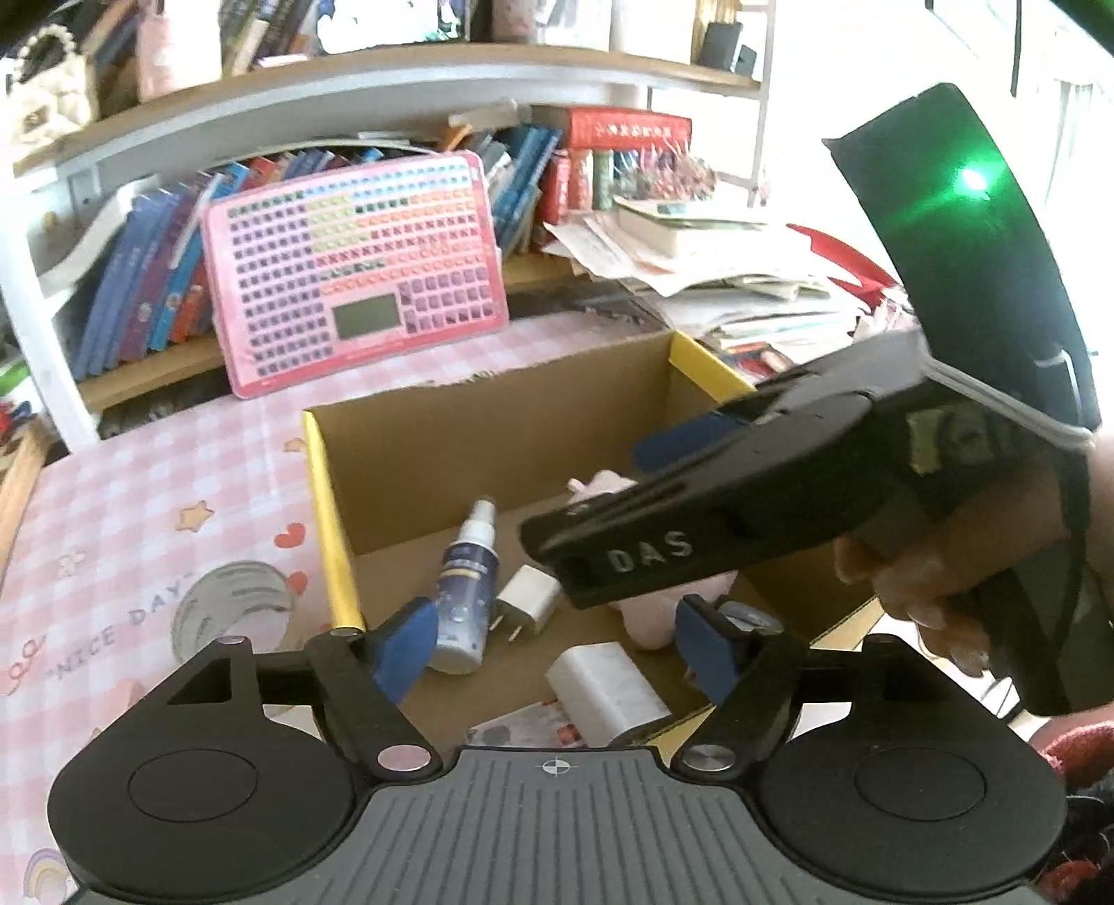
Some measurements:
> To get the tape roll over to the blue spray bottle, would it have to go right or left in the image?
Right.
> Which horizontal direction does the tape roll take toward the small white plug adapter in this image, right or left?
Right.
> Moving the blue spray bottle toward the pink soft toy: is that a move to the left or to the right in this view?
Right.
> Assess: is the blue spray bottle narrow enough for a finger spread of 5.1 cm? (Y/N)
Y.
